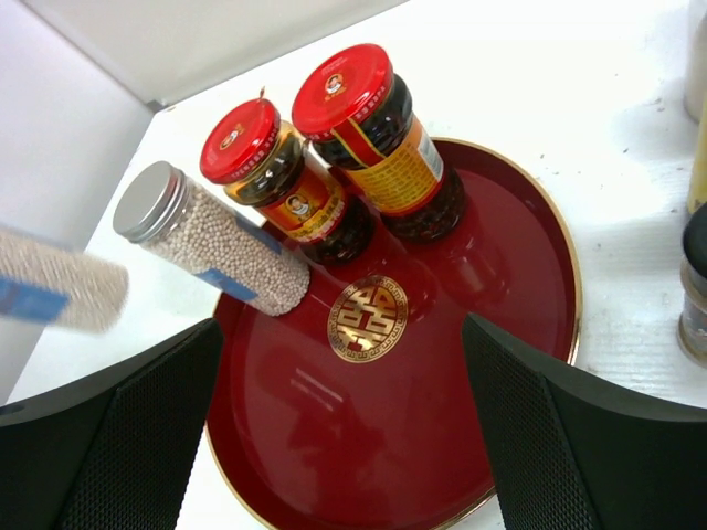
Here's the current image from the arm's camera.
[request] Looking at this photo, what's the depth of pixel [177, 63]? Report lengths in millimeters. Tell me briefly.
[reply] About 737 mm from the camera.
[request] Is pixel [574, 375] or is pixel [257, 112] the farther one from the camera? Tell me briefly.
[reply] Pixel [257, 112], I'd say.
[request] Guess how far pixel [1, 248] is from the lens. Report lengths in millimeters. Tell me briefly.
[reply] I'd say 211 mm.
[request] Please tell me the depth of pixel [148, 448] as seen from the camera. Report lengths in millimeters. Tell me briefly.
[reply] The camera is 97 mm from pixel [148, 448].
[request] From the viewpoint of this shot, is pixel [284, 268] under 680 mm away?
[reply] Yes.
[request] So how far away from us is pixel [200, 189] in this picture? Report lengths in millimeters. Tell me briefly.
[reply] That's 299 mm.
[request] Kindly provide the distance between pixel [284, 268] and pixel [148, 448]. Report lengths in millimeters. Tell me briefly.
[reply] Best guess: 260 mm.
